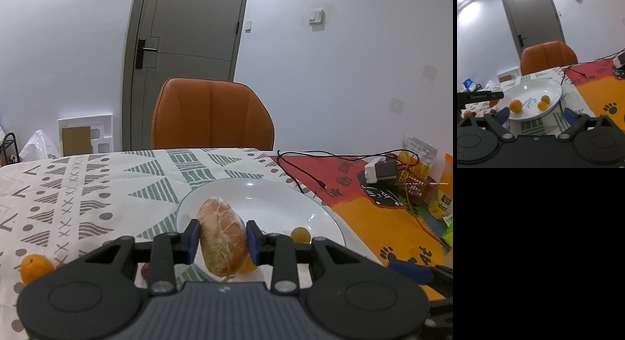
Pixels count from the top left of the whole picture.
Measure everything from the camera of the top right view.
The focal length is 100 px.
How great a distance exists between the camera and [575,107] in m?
0.225

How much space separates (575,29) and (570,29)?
0.159m

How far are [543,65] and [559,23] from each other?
4.000 ft

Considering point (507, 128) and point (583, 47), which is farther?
point (583, 47)

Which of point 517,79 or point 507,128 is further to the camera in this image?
point 517,79

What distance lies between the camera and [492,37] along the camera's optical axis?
1467mm

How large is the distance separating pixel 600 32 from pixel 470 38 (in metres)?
2.115

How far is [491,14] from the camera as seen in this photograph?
1272mm

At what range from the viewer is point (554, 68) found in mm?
544

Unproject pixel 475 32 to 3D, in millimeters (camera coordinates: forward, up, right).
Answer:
(1360, 1006, -1259)

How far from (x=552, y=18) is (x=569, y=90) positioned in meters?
1.667

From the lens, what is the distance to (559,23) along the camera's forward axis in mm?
1490

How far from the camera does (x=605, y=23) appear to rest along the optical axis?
54.3 cm

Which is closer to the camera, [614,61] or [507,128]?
[507,128]

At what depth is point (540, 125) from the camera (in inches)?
8.33

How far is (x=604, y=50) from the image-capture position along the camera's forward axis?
0.720m

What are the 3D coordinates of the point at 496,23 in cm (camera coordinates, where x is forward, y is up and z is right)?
(136.8, 110.9, -79.1)
